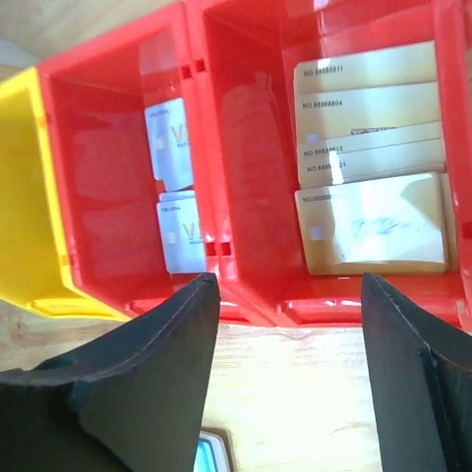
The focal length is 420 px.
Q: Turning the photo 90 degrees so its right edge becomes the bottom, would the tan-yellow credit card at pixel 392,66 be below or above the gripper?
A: below
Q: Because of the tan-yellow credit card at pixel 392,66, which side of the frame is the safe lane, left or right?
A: left
